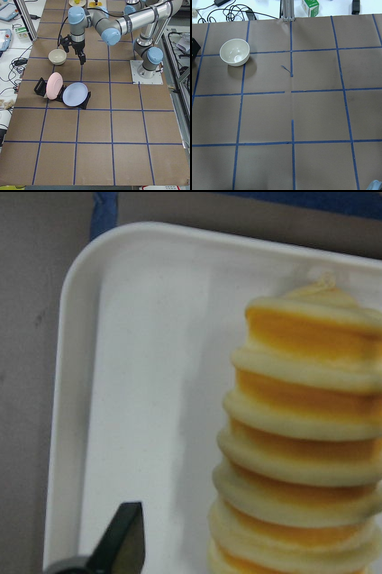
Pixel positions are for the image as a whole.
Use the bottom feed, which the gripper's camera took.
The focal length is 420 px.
Prompt: How far do the fingertips need to slide left or right to match up with the bread at [316, 413]? [millimetres]
Response: 14 mm right

